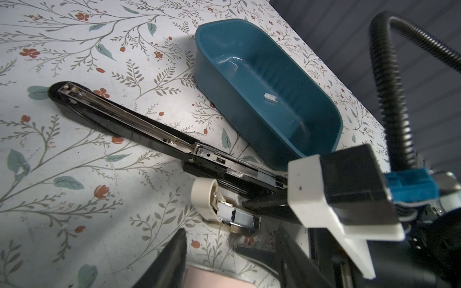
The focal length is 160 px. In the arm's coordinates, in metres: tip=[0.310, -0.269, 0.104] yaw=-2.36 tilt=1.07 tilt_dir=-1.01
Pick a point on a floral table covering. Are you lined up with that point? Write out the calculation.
Floral table covering: at (95, 201)
Where the gripper would land if lowered straight down: (196, 244)
Error right in the image ~ -0.098 m
Error up in the image ~ 0.032 m
Image right, in the arm's axes = (cos(yaw), sin(yaw)) = (cos(-2.36), sin(-2.36)) = (-0.710, -0.704)
Image up, in the arm's axes = (-sin(yaw), cos(yaw)) = (0.704, -0.710)
Move = error right * image right + error up * image up = -0.098 * (-0.710, -0.704) + 0.032 * (0.704, -0.710) = (0.092, 0.046) m
New position = tip + move = (0.310, -0.269) + (0.092, 0.046) = (0.402, -0.223) m
Length of the move = sqrt(0.092**2 + 0.046**2) = 0.103 m
Lined up (within 0.02 m)? 0.103 >= 0.02, so no
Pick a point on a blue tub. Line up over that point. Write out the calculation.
Blue tub: at (244, 67)
Where the gripper would land if lowered straight down: (196, 244)
Error right in the image ~ 0.065 m
Error up in the image ~ 0.291 m
Image right, in the arm's axes = (cos(yaw), sin(yaw)) = (cos(-2.36), sin(-2.36)) = (-0.710, -0.704)
Image up, in the arm's axes = (-sin(yaw), cos(yaw)) = (0.704, -0.710)
Move = error right * image right + error up * image up = 0.065 * (-0.710, -0.704) + 0.291 * (0.704, -0.710) = (0.159, -0.252) m
New position = tip + move = (0.310, -0.269) + (0.159, -0.252) = (0.469, -0.521) m
Length of the move = sqrt(0.159**2 + (-0.252)**2) = 0.298 m
Lined up before the move (within 0.02 m)? 0.298 >= 0.02, so no
